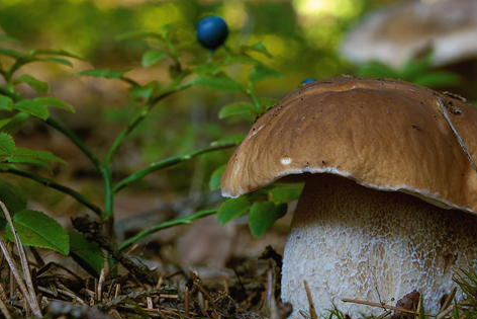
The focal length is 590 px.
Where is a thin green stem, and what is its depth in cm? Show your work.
Position in the image: (168, 164)
Opposite edges: (113, 188), (234, 143)
Apparent size = √((234 − 113)² + (188 − 143)²) = 129 px
Physical size ≈ 3.9 cm
Depth = focal length × physical size / apparent size = 590 × 3.9 / 129 = 17.8 cm
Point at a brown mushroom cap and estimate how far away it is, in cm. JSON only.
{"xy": [397, 150], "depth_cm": 13.7}
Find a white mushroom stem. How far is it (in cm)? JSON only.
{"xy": [374, 247], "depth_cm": 15.7}
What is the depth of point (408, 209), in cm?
15.6
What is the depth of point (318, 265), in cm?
15.9
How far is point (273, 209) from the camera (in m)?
0.170
